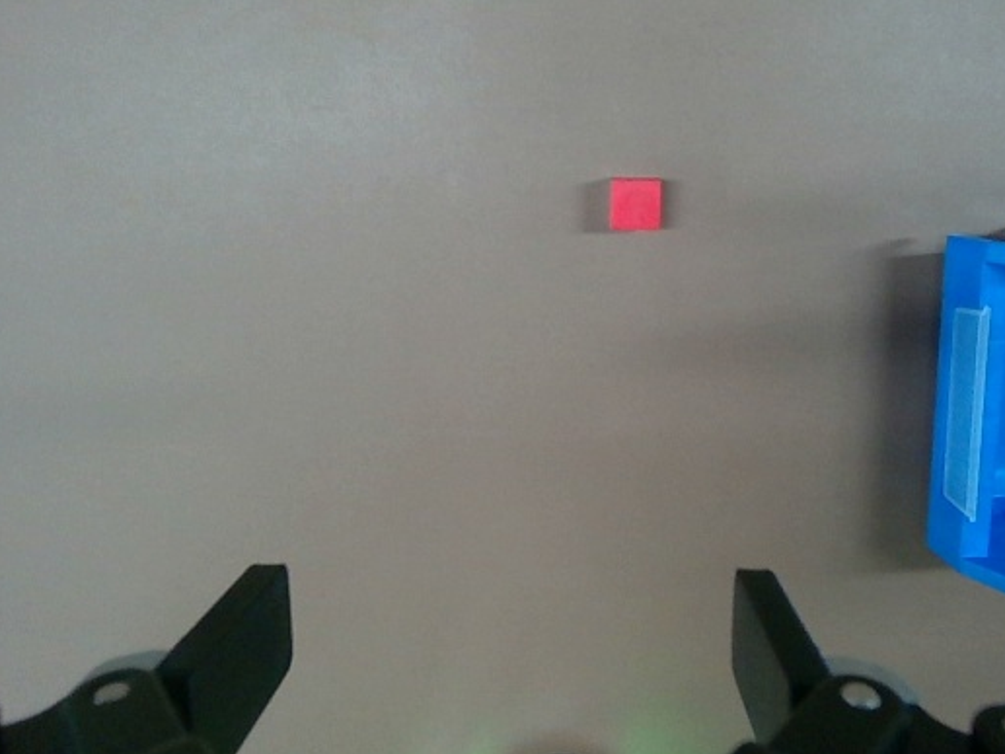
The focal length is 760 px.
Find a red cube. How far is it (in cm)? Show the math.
Location: (635, 211)
Endpoints: (635, 178), (635, 230)
Size in pixels = 230 - 178 = 52 px
Real size: about 3.8 cm
Depth = focal length * real size / size in pixels = 760 * 3.8 / 52 = 55.5 cm
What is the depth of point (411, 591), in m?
0.65
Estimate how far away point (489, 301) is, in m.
0.58
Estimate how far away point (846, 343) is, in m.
0.58
